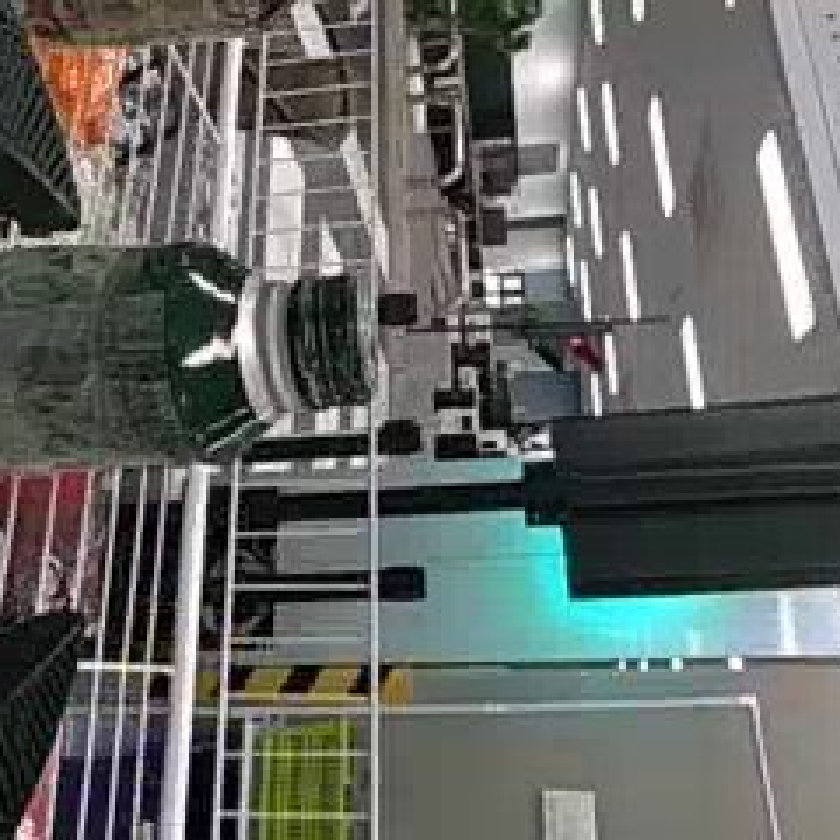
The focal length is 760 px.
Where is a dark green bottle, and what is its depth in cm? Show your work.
Position in the image: (78, 358)
Edges: (124, 249), (134, 462)
Apparent size = sqrt((134 - 124)^2 + (462 - 249)^2) = 213 px
True size ≈ 5.9 cm
Depth = focal length * true size / apparent size = 760 * 5.9 / 213 = 21.1 cm
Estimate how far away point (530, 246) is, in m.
9.382
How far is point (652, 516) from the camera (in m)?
1.282
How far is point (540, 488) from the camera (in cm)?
127.4
